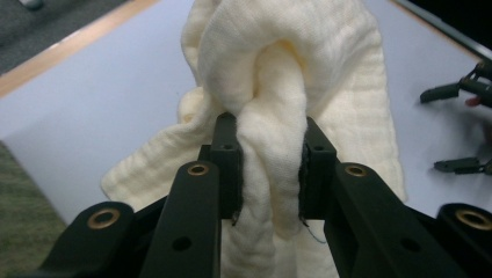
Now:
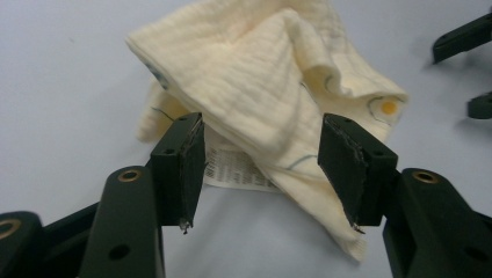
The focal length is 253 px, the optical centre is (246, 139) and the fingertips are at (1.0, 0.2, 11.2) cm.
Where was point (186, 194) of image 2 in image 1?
[290, 223]
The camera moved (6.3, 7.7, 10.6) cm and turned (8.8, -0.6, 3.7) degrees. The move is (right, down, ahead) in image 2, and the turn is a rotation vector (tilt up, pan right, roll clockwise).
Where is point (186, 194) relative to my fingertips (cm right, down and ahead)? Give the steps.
Match in image 1: (290, 223)
Lens distortion: small
Corrected for the turn = (290, 223) rotated by (-8.8, 0.6, -3.7) degrees = (303, 266)
Disparity in x = 303 - 186 = 117 px
Pixels from centre = 303 - 246 = 57 px
Depth = (focal length * move right - pixels from centre * move ahead) / disparity = (253 * 6.3 - 57 * 10.6) / 117 = (1593.9 - 604.2) / 117 = 989.7 / 117 = 8.5 cm
Right of the camera = (x - centre x) * depth / focal length = (186 - 246) * 8.5 / 253 = -2.0 cm
Down from the camera = (y - centre y) * depth / focal length = (194 - 139) * 8.5 / 253 = 1.8 cm
Offset = (right, down, depth) - fingertips = (-2.0, 1.8, 8.5) - (1.0, 0.2, 11.2) = (-3.0, 1.6, -2.7) cm
If I closed now, would that point be between the fingertips? maybe
